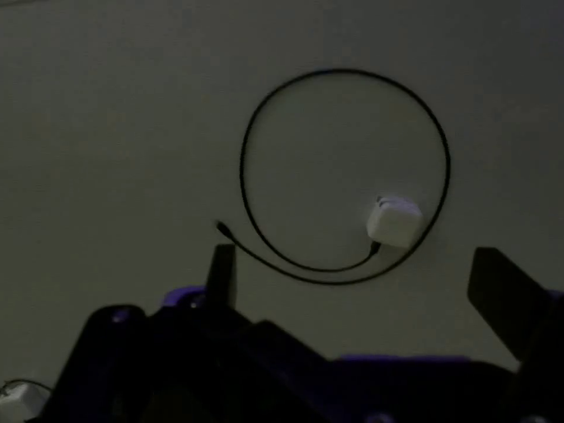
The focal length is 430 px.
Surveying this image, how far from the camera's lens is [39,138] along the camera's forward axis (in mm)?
445

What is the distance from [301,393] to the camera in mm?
77

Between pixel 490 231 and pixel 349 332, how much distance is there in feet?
0.661

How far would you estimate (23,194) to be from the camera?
1.559ft

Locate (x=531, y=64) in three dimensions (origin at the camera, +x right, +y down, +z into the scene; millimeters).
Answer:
(223, -132, 389)

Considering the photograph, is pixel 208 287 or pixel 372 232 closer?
pixel 208 287

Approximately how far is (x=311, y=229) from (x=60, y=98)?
28.8cm

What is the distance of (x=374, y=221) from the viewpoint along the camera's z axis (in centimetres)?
44.8

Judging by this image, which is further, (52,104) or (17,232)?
(17,232)

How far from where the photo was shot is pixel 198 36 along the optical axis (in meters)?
0.393

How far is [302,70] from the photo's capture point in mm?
402

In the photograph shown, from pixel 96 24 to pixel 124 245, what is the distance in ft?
0.774

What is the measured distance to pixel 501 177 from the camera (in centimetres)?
43.7

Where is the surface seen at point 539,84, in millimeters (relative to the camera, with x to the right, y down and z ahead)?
(234, -116, 396)

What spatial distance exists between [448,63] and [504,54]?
0.048 meters

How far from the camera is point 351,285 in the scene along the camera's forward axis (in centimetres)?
50.5

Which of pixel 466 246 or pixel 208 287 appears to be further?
pixel 466 246

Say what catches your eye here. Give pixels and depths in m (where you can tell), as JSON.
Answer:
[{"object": "white charger", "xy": [395, 223], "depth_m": 0.442}, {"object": "black cable", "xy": [447, 158]}]
